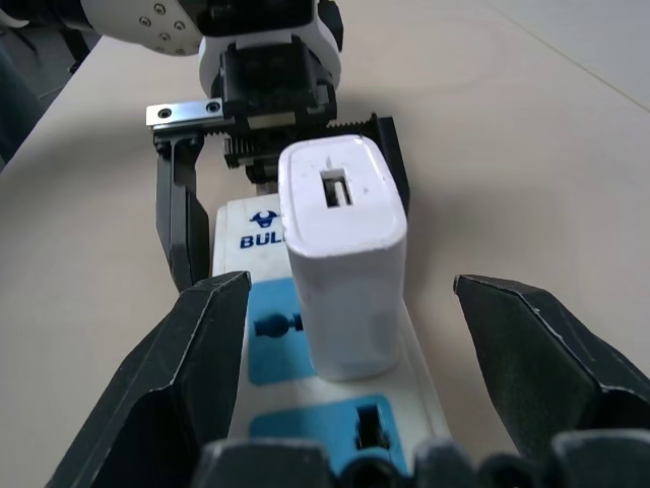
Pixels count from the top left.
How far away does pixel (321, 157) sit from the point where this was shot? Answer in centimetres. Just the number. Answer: 9.6
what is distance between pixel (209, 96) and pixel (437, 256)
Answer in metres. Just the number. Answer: 0.124
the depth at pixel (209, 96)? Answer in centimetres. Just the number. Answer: 18.3
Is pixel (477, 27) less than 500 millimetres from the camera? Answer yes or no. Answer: Yes.
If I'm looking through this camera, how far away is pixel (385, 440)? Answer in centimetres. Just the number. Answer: 9.1
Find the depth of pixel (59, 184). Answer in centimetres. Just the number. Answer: 22.4
